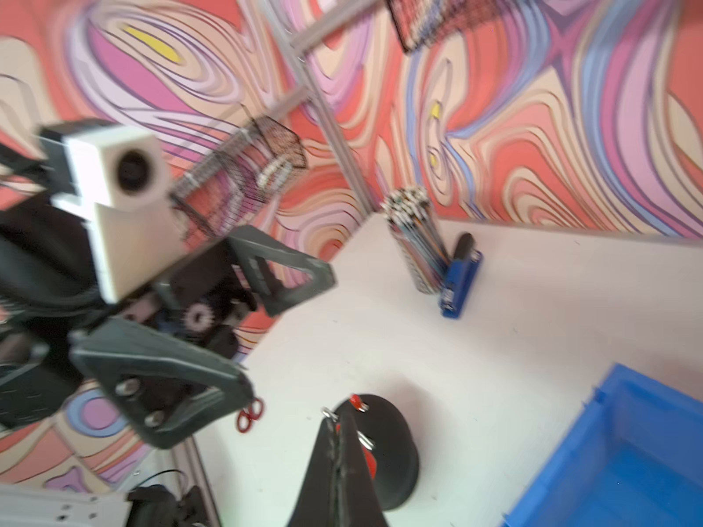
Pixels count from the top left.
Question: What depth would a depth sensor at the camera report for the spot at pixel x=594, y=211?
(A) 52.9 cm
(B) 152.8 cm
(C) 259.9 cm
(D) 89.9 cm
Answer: (A) 52.9 cm

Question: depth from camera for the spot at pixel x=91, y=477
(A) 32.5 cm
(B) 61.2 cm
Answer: (B) 61.2 cm

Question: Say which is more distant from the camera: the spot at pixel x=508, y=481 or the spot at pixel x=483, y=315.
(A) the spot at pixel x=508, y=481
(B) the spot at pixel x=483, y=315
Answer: (B) the spot at pixel x=483, y=315

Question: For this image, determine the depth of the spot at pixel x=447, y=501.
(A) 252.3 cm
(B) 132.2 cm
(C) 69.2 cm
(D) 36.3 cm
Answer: (D) 36.3 cm

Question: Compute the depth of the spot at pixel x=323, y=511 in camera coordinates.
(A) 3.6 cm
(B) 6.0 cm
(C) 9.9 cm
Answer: (B) 6.0 cm

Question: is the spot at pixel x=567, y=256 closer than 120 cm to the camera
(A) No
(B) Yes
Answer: (B) Yes

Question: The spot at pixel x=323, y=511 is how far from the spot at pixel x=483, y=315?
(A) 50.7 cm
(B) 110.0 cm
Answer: (A) 50.7 cm

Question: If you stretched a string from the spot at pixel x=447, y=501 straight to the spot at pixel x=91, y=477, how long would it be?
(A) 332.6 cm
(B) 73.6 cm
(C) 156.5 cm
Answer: (B) 73.6 cm

